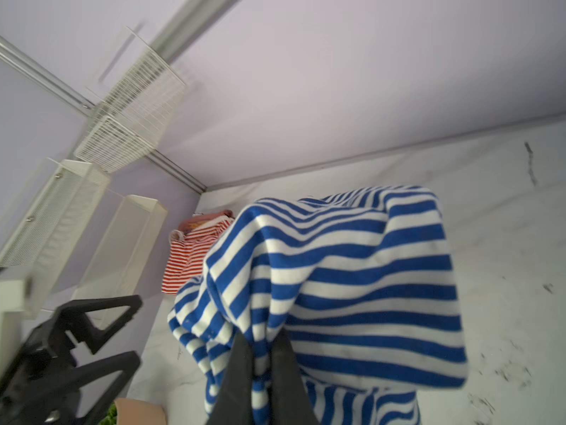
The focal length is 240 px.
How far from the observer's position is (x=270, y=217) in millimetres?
89

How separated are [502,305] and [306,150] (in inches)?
16.59

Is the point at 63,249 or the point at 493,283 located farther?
the point at 63,249

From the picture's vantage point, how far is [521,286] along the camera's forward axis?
32.6 cm

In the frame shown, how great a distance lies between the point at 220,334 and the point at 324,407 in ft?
0.145

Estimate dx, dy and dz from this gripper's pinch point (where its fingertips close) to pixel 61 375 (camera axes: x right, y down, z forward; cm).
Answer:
(-16.7, 7.5, 8.2)

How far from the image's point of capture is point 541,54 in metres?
0.334

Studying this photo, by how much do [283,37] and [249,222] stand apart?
1.260 feet

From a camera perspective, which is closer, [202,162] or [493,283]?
[493,283]

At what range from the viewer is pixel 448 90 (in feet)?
1.298

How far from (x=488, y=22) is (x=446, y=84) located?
8.3 centimetres

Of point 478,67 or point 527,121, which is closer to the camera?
point 478,67

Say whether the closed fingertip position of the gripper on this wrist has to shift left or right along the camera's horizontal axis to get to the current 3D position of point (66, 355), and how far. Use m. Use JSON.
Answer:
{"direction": "left", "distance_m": 0.221}

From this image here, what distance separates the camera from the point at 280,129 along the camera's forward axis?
0.546 m

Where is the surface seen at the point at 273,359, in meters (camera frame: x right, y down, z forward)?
(-0.004, 0.044, 0.078)

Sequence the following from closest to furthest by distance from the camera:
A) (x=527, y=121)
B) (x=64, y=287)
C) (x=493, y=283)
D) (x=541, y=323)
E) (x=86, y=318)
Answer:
(x=86, y=318) < (x=541, y=323) < (x=493, y=283) < (x=527, y=121) < (x=64, y=287)

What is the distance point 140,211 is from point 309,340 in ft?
2.431

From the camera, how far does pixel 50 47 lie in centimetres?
47.3

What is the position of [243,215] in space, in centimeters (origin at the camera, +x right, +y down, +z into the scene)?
(-1.5, 0.1, 9.0)

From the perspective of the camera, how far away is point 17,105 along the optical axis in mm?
514

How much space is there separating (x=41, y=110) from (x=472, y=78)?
36.10 inches

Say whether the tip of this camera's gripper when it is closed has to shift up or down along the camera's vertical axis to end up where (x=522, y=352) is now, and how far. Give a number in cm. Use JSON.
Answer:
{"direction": "down", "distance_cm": 9.9}

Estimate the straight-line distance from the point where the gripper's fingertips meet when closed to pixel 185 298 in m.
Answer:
0.038

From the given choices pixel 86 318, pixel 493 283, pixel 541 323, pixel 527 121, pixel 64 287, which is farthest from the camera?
pixel 64 287

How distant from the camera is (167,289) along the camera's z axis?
0.607m

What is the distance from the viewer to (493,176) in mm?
391

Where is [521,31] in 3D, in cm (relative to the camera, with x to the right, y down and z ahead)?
(28.8, -20.6, 31.6)
